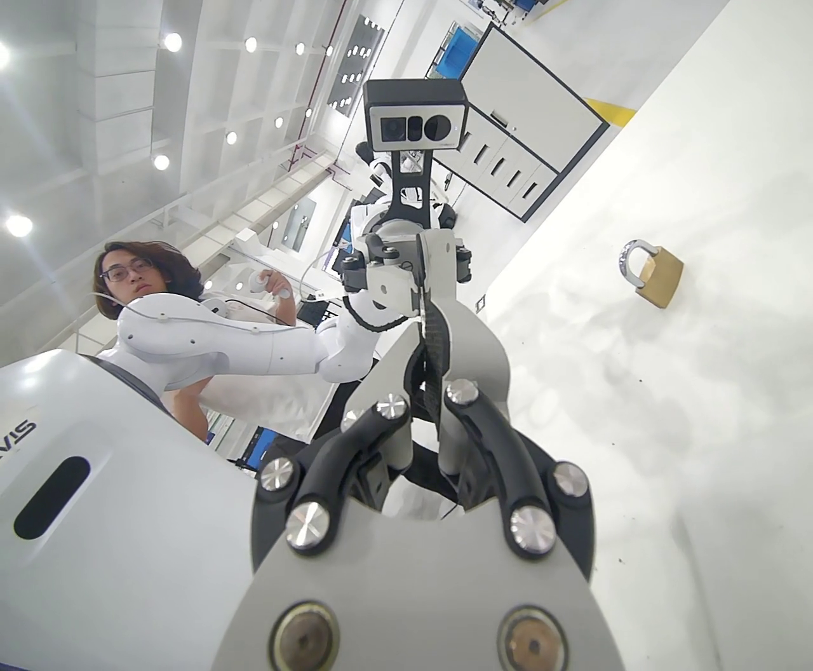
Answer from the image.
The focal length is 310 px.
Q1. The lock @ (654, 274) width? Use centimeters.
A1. 4.5

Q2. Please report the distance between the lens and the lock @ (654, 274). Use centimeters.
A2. 25.2

